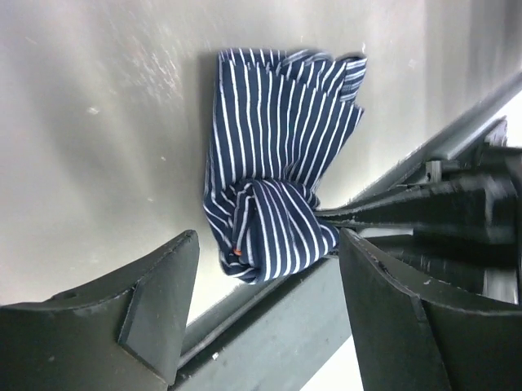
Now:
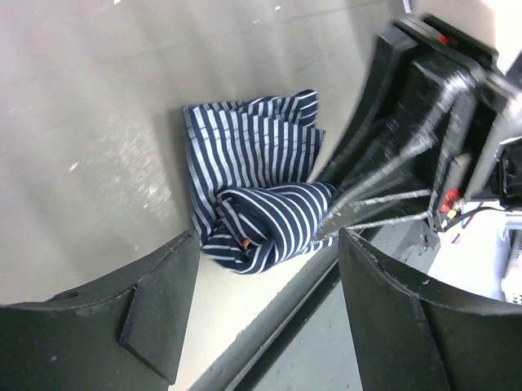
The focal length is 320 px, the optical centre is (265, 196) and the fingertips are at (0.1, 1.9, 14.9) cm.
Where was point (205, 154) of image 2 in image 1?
[231, 114]
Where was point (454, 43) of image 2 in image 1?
out of view
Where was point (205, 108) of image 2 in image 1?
[243, 60]
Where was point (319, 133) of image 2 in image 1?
[357, 111]
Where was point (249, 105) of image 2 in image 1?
[289, 63]
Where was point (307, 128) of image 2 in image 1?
[346, 102]
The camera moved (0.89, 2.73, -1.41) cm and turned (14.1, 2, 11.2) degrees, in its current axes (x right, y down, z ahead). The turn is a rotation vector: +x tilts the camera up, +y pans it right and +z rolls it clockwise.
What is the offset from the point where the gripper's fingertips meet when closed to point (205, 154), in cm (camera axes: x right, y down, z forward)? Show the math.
In image 1: (231, 114)
Lens distortion: small
Without the rotation = (231, 114) rotated by (-14.1, -2, -11.2) degrees = (213, 203)
Shift in y = 203 - 154 = 49 px
Pixels from centre = 203 - 196 = 7 px
Depth = (focal length × move down - pixels from centre × move ahead) / shift = (320 × 2.73 - 7 × (-1.41)) / 49 = (873.6 - (-9.87)) / 49 = 883.47 / 49 = 18.0 cm
Right of the camera = (x - centre x) × depth / focal length = (205 - 265) × 18.0 / 320 = -3.4 cm
Down from the camera = (y - centre y) × depth / focal length = (154 - 196) × 18.0 / 320 = -2.4 cm
Offset = (right, down, depth) - fingertips = (-3.4, -2.4, 18.0) - (0.1, 1.9, 14.9) = (-3.5, -4.3, 3.1) cm
Between the fingers? no
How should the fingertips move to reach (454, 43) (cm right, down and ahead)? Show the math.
In image 1: out of view, so can't triangulate
Estimated depth ≈ 14.4 cm
Right of the camera ≈ 8.7 cm
Down from the camera ≈ -7.0 cm
Offset = (right, down, depth) - fingertips = (8.7, -7.0, 14.4) - (0.1, 1.9, 14.9) = (8.6, -8.9, -0.5) cm
Between the fingers? no
